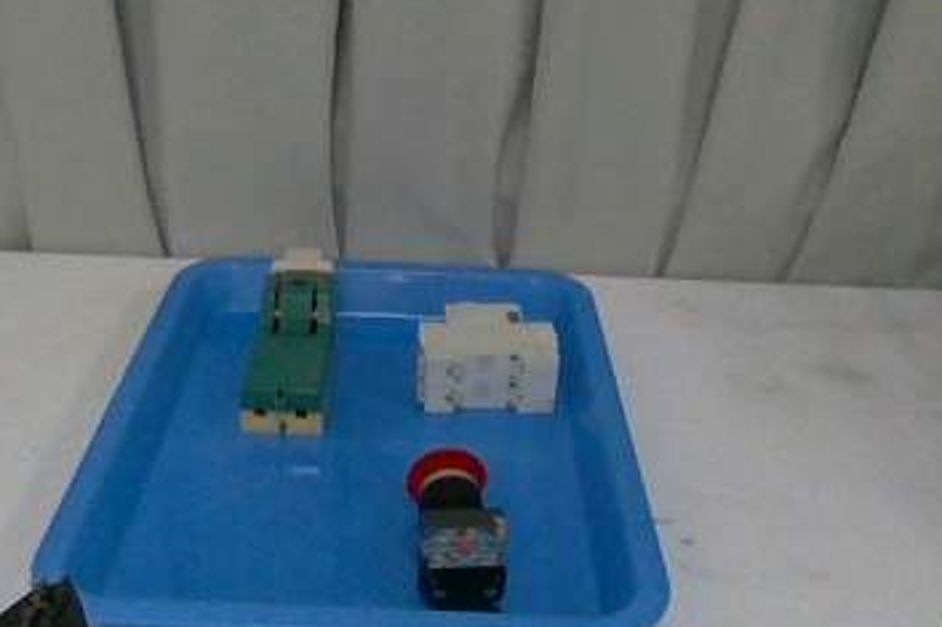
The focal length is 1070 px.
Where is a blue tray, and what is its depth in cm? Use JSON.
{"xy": [198, 526], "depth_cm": 50.9}
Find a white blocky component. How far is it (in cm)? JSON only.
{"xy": [484, 356], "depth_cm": 58.9}
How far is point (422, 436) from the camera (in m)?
0.579
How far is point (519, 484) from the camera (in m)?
0.545
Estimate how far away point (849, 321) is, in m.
0.711
